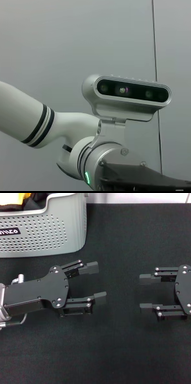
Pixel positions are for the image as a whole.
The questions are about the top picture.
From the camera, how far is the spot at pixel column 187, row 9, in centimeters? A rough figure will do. 79 cm, roughly.
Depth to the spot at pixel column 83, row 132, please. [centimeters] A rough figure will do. 50 cm or so.
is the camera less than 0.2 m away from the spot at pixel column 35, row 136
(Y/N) N
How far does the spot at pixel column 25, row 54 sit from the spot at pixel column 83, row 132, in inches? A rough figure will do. Straight line: 14 in.
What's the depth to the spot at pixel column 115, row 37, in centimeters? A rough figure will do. The camera is 80 cm from the spot at pixel column 115, row 37.
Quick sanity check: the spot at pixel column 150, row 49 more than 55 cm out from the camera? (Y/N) Y
